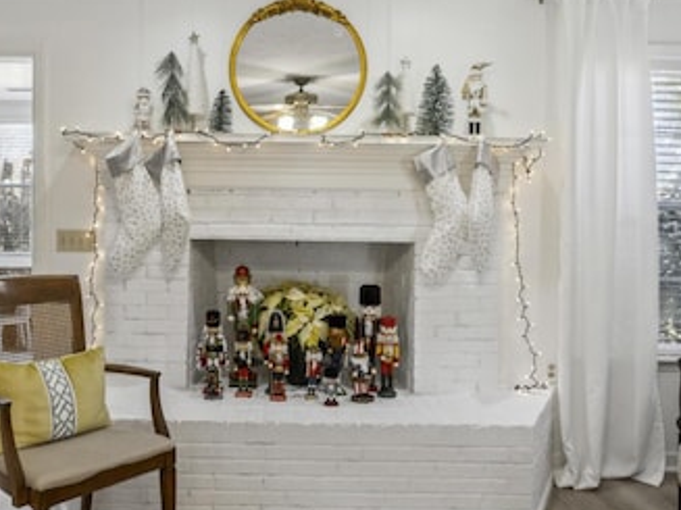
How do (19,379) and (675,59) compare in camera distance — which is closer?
(19,379)

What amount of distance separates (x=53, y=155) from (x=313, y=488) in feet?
6.42

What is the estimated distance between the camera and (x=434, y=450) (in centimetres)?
280

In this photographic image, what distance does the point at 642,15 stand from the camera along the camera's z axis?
336 centimetres

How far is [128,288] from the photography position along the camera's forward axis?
10.1ft

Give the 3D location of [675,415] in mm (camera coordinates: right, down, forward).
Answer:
(1634, 791, 3555)

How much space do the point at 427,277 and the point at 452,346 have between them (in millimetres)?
335

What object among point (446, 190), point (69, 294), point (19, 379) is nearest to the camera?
point (19, 379)

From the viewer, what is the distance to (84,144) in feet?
10.1

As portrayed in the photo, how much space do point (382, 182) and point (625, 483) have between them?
180 centimetres

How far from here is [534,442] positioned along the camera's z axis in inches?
111

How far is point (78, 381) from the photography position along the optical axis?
7.46ft

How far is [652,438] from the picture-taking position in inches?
133

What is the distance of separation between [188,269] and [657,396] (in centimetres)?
227

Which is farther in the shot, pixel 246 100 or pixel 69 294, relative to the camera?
pixel 246 100

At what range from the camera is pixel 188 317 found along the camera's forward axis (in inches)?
123

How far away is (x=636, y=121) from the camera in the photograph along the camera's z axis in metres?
3.35

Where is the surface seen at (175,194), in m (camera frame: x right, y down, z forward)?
(-0.73, -0.27, 3.03)

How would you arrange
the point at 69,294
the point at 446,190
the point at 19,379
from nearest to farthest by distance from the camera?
the point at 19,379, the point at 69,294, the point at 446,190

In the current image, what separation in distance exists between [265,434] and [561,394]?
1.44m

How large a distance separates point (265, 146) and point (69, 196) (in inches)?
38.7

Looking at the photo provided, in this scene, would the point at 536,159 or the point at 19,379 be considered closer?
the point at 19,379

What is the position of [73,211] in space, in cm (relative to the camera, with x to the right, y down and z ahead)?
(-128, -21, 323)
